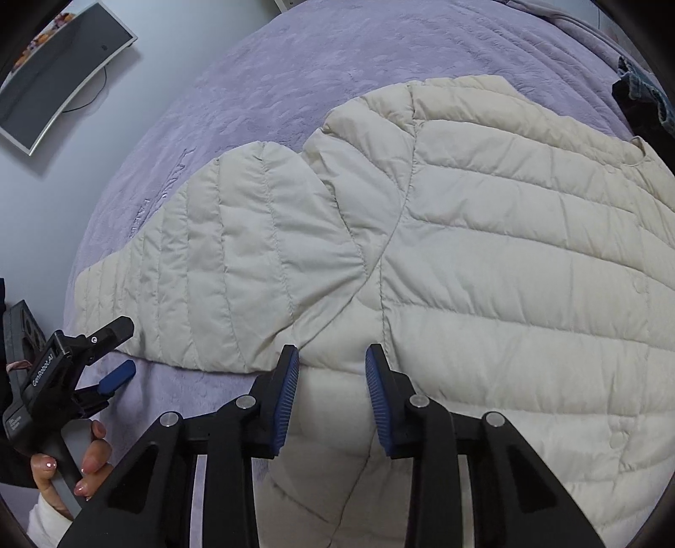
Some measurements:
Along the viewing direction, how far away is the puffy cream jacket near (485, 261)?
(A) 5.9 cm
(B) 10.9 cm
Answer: (B) 10.9 cm
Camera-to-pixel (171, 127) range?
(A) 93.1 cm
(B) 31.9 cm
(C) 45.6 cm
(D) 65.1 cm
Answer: (B) 31.9 cm
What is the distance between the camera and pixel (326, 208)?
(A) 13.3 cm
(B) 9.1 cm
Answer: (A) 13.3 cm
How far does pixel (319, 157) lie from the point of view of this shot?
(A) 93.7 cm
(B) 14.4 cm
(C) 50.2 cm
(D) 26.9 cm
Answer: (B) 14.4 cm
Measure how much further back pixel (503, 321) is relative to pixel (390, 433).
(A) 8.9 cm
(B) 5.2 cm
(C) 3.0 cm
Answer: (C) 3.0 cm
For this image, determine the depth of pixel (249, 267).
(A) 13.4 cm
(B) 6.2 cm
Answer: (A) 13.4 cm
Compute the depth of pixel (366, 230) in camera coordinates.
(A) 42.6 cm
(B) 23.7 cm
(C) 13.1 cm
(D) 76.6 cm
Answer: (C) 13.1 cm
